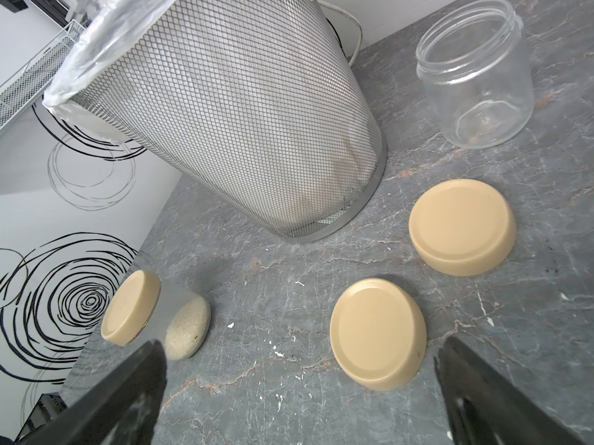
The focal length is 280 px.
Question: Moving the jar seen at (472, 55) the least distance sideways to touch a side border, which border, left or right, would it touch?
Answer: right

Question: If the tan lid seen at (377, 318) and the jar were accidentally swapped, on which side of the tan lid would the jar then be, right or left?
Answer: left

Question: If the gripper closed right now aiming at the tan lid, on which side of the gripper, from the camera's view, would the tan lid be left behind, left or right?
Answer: right

